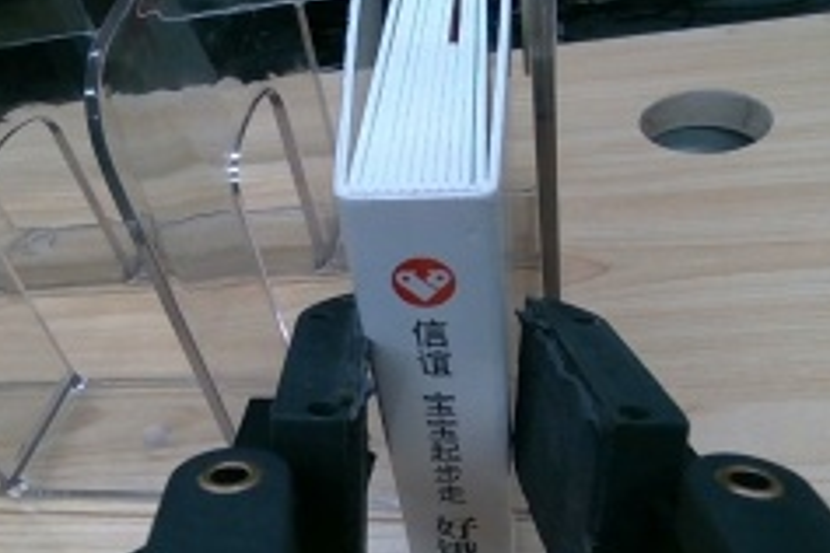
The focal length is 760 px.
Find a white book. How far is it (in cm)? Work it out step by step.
Location: (450, 411)
Edge pixels: (363, 311), (510, 311)
Span in the image = 510 - 363 = 147 px
Real span ≈ 1.6 cm
Distance from the camera = focal length × real span / span in the image = 760 × 1.6 / 147 = 8.3 cm
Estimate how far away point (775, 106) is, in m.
0.31
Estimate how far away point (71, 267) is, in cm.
31.6
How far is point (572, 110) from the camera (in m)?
0.33
